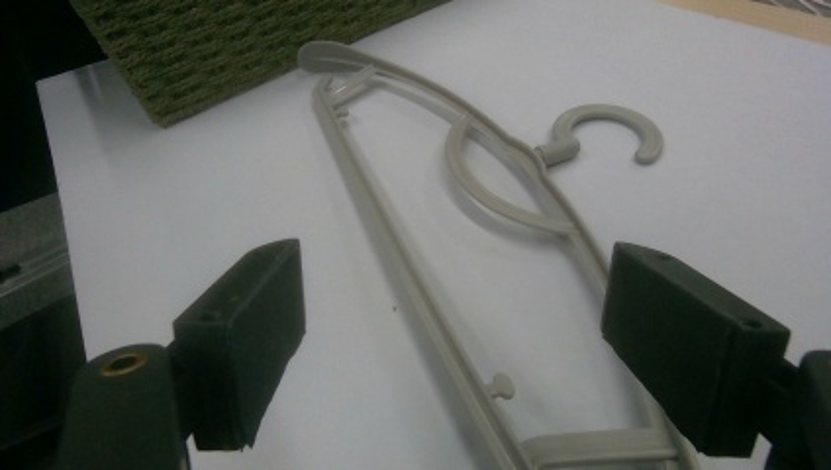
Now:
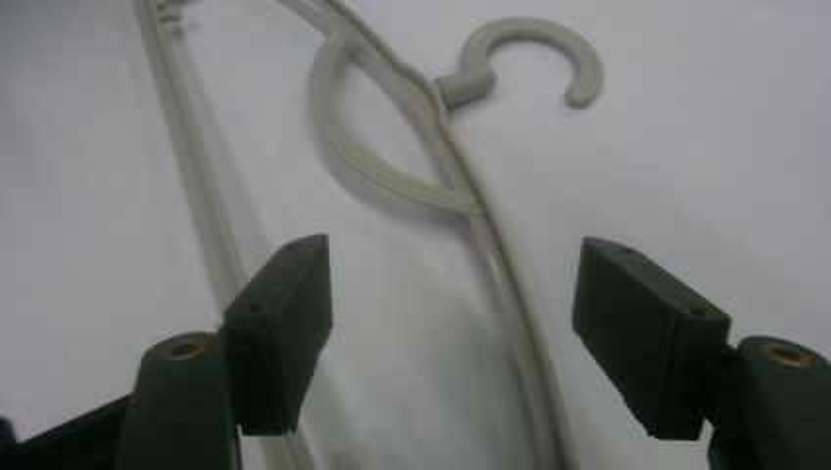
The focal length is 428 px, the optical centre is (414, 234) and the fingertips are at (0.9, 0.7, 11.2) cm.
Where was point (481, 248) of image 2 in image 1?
[581, 258]
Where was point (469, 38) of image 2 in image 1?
[557, 119]
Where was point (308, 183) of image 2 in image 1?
[447, 217]
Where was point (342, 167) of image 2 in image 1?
[471, 205]
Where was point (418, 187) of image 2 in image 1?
[530, 215]
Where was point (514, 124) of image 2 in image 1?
[596, 176]
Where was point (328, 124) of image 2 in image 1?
[461, 177]
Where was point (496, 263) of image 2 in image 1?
[595, 268]
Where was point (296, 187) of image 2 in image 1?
[439, 220]
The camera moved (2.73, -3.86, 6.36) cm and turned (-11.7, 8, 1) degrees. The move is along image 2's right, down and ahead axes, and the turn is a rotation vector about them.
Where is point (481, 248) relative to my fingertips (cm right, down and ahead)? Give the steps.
Same point in image 1: (581, 258)
Lens distortion: small
Corrected for the turn = (581, 258) rotated by (11.7, -8, -1) degrees = (516, 168)
Disparity in y = 168 − 248 = -80 px
Pixels from centre = 168 − 234 = -66 px
Depth = (focal length × move down − pixels from centre × move ahead) ÷ disparity = (428 × (-3.86) − (-66) × 6.36) ÷ (-80) = (-1652.08 − (-419.76)) ÷ (-80) = -1232.32 ÷ (-80) = 15.4 cm
Right of the camera = (x − centre x) × depth ÷ focal length = (481 − 414) × 15.4 ÷ 428 = 2.4 cm
Down from the camera = (y − centre y) × depth ÷ focal length = (248 − 234) × 15.4 ÷ 428 = 0.5 cm
From the fingertips = (right, down, depth) − fingertips = (2.4, 0.5, 15.4) − (0.9, 0.7, 11.2) = (1.5, -0.2, 4.2) cm
Between the fingers? no
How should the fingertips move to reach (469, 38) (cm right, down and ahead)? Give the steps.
Same point in image 1: (557, 119)
Lens distortion: small
Corrected for the turn = (557, 119) rotated by (11.7, -8, -1) degrees = (499, 23)
Disparity in x = 499 − 469 = 30 px
Pixels from centre = 499 − 414 = 85 px
Depth = (focal length × move right − pixels from centre × move ahead) ÷ disparity = (428 × 2.73 − 85 × 6.36) ÷ 30 = (1168.44 − 540.6) ÷ 30 = 627.84 ÷ 30 = 20.9 cm
Right of the camera = (x − centre x) × depth ÷ focal length = (469 − 414) × 20.9 ÷ 428 = 2.7 cm
Down from the camera = (y − centre y) × depth ÷ focal length = (38 − 234) × 20.9 ÷ 428 = -9.6 cm
From the fingertips = (right, down, depth) − fingertips = (2.7, -9.6, 20.9) − (0.9, 0.7, 11.2) = (1.8, -10.3, 9.7) cm
Between the fingers? no
